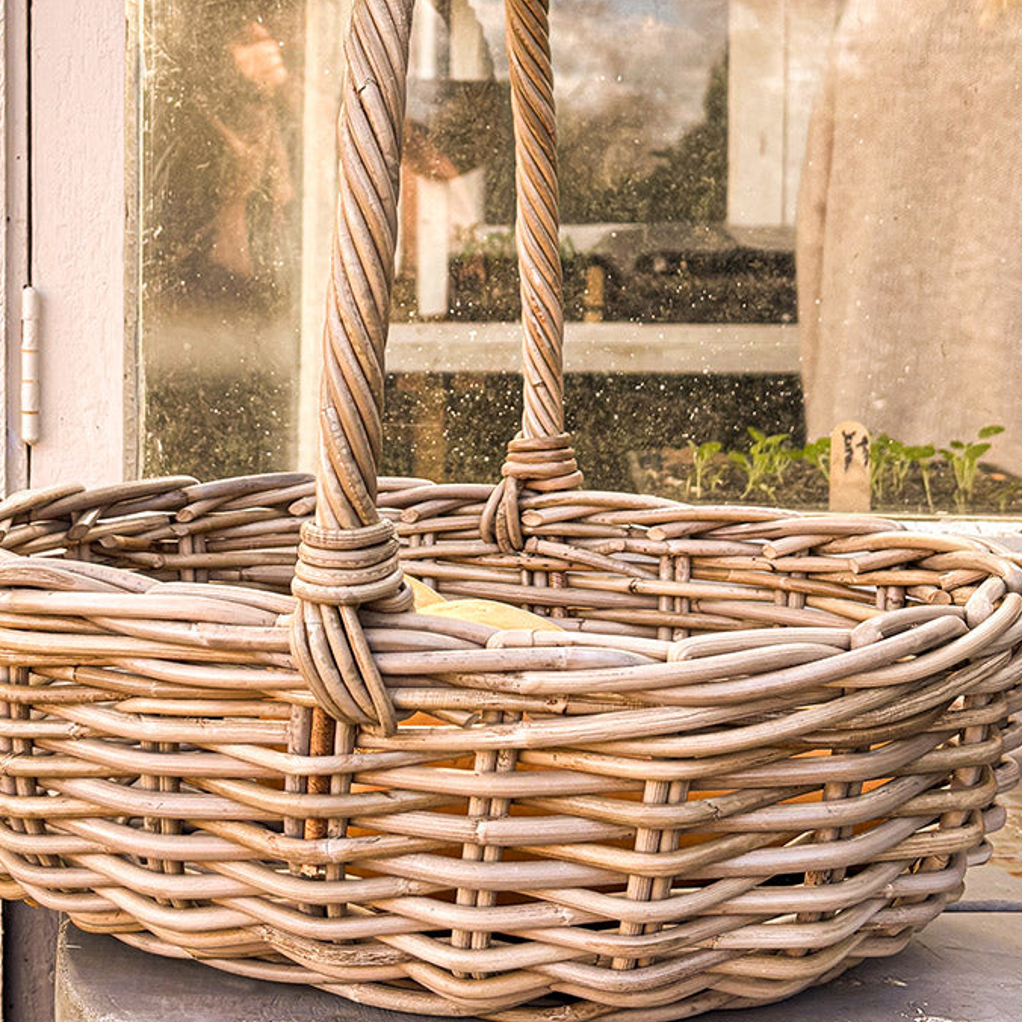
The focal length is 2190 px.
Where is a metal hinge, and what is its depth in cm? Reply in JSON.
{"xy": [30, 369], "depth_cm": 111.8}
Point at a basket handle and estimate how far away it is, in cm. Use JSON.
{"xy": [371, 232], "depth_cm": 80.4}
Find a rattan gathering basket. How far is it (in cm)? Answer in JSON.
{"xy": [425, 733], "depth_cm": 77.8}
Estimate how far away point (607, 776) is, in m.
0.767
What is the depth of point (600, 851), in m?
0.768
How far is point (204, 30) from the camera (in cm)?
119.2
